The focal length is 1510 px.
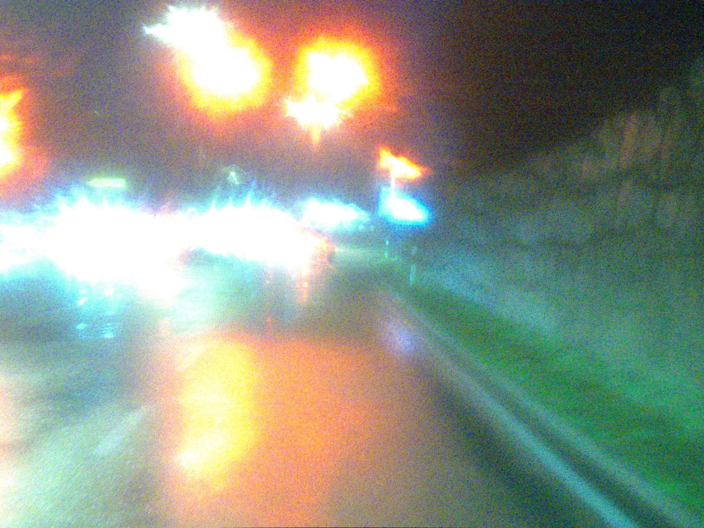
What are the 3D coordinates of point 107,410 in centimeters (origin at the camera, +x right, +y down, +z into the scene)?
(-201, 120, 1238)

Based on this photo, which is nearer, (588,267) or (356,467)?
(356,467)

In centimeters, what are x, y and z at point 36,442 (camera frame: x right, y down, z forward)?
(-222, 125, 1060)

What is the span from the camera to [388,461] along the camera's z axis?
32.6 feet

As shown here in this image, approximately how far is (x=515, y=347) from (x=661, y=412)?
6439 millimetres

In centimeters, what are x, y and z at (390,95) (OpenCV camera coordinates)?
(118, -514, 4632)

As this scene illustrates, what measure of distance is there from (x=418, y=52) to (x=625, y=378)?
33.1 m

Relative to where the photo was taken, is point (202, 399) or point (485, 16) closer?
point (202, 399)

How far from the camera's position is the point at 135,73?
55.5 metres

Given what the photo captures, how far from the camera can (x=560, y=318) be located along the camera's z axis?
1904 centimetres

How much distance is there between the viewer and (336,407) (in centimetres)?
1312

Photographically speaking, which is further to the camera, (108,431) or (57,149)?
(57,149)

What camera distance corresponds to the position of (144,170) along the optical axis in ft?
183

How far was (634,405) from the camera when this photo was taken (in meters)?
12.0

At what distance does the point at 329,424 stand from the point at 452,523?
4.03m

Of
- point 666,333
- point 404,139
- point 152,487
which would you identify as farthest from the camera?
point 404,139

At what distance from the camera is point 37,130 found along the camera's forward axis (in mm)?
55122

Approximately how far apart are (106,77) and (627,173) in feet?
136

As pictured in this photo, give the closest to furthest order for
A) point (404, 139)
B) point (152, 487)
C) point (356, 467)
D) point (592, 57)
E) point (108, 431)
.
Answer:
point (152, 487), point (356, 467), point (108, 431), point (592, 57), point (404, 139)

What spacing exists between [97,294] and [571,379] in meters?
42.7

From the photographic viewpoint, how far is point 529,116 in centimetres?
5039

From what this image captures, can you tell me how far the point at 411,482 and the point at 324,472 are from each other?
699 mm

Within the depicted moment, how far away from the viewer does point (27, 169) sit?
55137 mm
